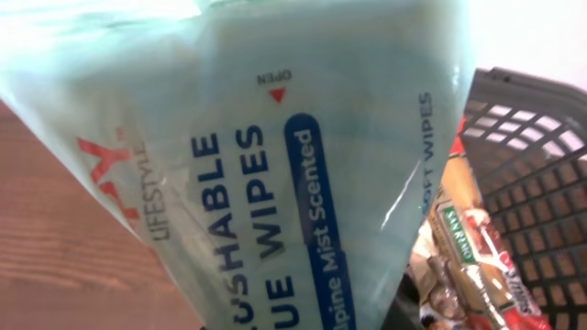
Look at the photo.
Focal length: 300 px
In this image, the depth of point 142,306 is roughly 382 mm.
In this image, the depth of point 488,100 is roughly 371 mm.
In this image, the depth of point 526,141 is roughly 422 mm.
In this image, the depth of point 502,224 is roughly 443 mm.
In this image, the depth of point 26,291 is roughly 363 mm.
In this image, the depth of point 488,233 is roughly 345 mm.
